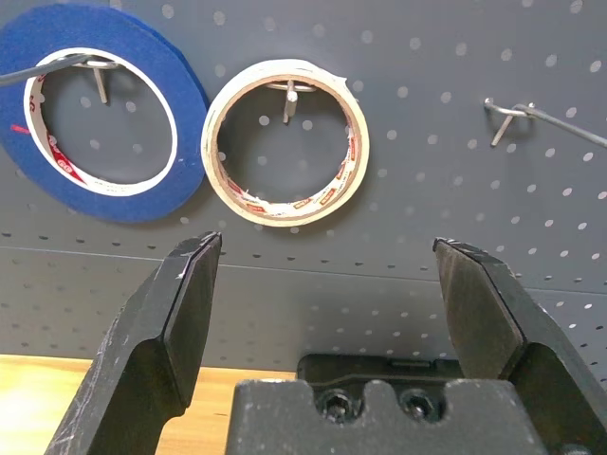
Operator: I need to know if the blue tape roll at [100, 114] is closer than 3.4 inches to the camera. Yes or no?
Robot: no
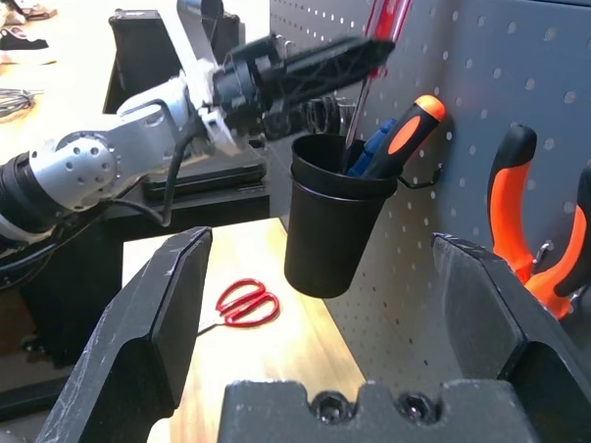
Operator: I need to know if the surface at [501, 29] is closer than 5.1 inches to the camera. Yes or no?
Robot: no
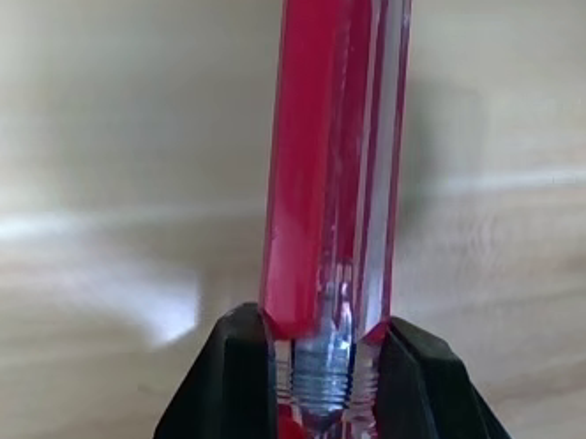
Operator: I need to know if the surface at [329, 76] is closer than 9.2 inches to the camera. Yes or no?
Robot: yes
